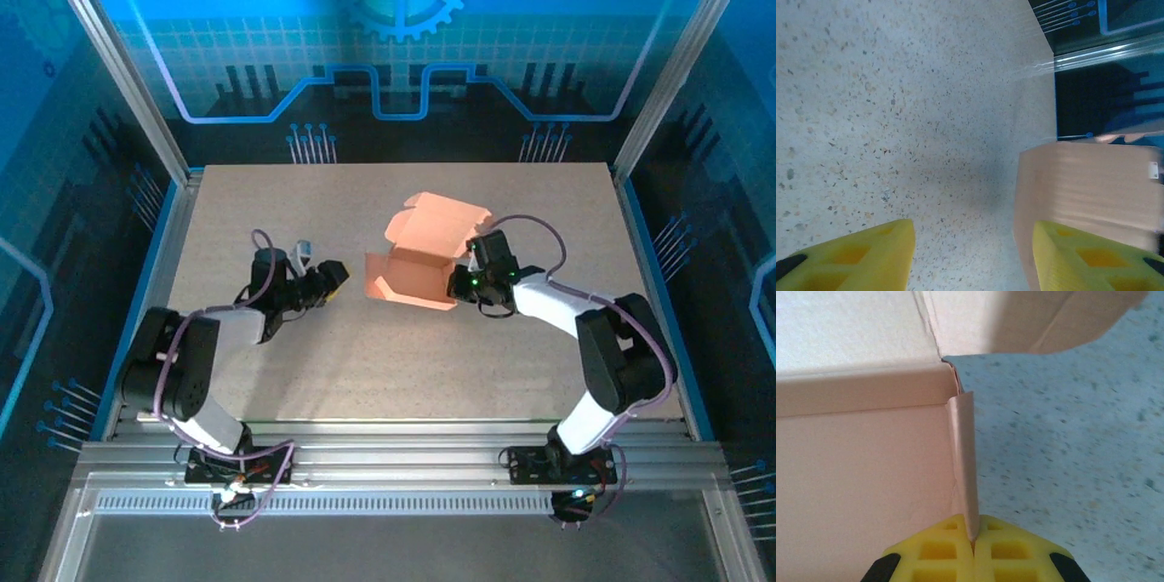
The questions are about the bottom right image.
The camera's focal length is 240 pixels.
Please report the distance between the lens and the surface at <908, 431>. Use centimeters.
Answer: ~11.3 cm
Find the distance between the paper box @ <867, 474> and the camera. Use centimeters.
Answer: ~11.5 cm
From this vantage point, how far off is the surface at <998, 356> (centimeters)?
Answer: ~14.6 cm
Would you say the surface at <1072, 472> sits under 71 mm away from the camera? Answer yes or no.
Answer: no
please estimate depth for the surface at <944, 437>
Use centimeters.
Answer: ~11.1 cm
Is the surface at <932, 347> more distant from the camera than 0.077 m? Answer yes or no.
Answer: yes
